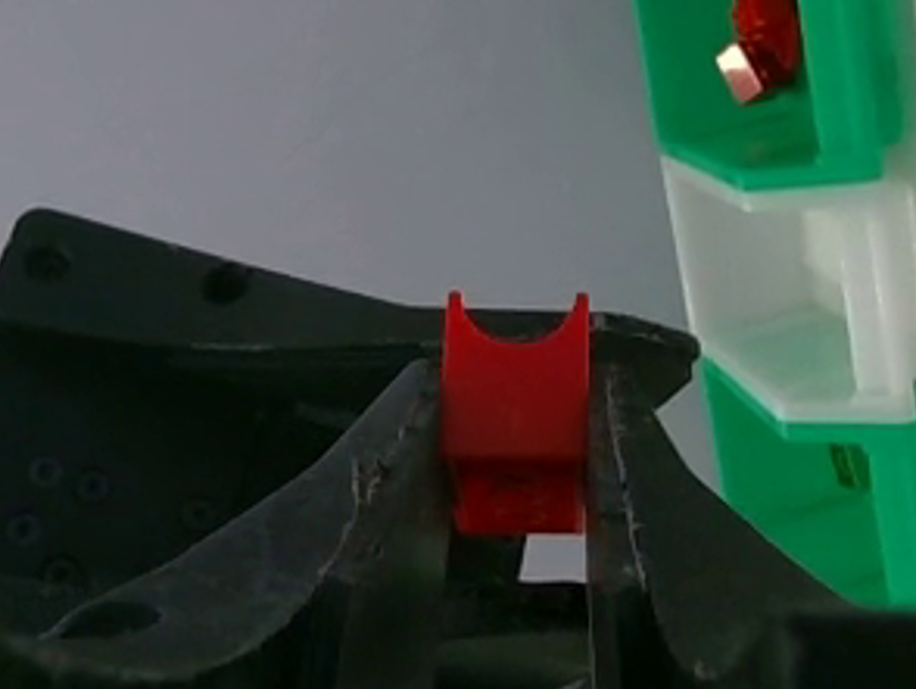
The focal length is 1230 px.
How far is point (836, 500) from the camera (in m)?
0.74
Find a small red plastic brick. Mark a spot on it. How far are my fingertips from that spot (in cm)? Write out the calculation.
Where the fingertips would meet: pixel (519, 388), depth ≈ 14.9 cm
Small red plastic brick: pixel (512, 403), depth ≈ 12.9 cm
Forward = object depth − fingertip depth = 12.9 − 14.9 = -2.0 cm
Right of the fingertips ≈ 0.0 cm
Down from the fingertips ≈ -0.1 cm
Distance = √(forward² + right² + down²) = √((-2.0)² + 0.0² + (-0.1)²) = 2.0 cm
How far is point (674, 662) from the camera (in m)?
0.03
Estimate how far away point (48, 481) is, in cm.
20.3
